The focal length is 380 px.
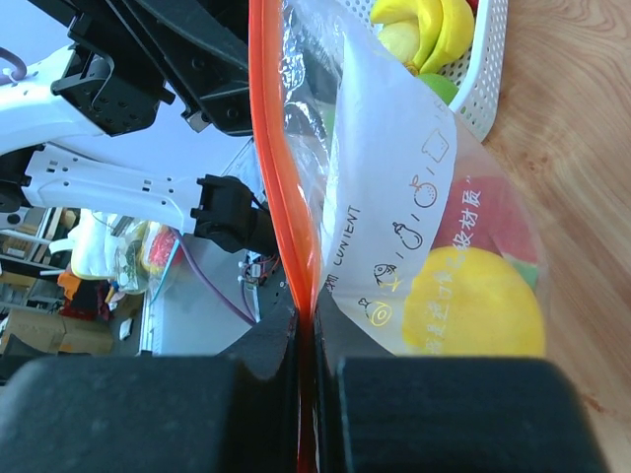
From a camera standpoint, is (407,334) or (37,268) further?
(37,268)

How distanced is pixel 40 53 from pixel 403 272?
694 mm

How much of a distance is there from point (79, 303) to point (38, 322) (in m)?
0.292

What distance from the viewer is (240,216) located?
505 millimetres

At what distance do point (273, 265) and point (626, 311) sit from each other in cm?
42.7

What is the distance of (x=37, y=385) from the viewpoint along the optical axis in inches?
1.26

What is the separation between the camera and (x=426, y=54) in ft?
1.363

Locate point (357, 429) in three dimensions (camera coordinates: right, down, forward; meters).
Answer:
(0.004, 0.015, 0.030)

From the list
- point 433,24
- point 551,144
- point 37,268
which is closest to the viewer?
point 551,144

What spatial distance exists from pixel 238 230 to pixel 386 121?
383 millimetres

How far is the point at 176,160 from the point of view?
2.675 feet

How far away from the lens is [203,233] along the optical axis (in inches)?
19.70

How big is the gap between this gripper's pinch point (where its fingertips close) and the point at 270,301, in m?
0.426

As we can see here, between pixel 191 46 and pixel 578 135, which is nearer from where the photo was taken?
pixel 191 46

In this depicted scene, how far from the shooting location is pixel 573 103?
0.327 m

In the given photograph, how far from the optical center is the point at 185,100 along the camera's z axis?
0.211m

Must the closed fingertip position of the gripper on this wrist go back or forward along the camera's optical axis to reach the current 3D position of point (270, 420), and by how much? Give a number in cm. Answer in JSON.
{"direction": "back", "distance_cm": 9.5}

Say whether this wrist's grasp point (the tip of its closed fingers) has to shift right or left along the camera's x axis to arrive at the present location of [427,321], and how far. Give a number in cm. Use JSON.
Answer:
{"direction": "right", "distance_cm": 4.9}

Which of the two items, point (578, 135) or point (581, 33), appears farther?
point (581, 33)

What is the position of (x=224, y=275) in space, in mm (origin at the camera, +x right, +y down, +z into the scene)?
(-163, 76, 717)

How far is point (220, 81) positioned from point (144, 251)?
0.793 m

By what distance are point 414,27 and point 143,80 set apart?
307mm

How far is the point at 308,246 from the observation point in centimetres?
11.6

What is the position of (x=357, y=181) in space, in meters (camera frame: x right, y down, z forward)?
(0.017, -0.020, 0.141)

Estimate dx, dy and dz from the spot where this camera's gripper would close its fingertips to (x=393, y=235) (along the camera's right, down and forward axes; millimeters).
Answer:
(33, -20, 1)

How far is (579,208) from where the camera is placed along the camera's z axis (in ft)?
0.977

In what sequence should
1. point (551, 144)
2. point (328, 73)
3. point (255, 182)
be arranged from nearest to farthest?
point (328, 73), point (551, 144), point (255, 182)
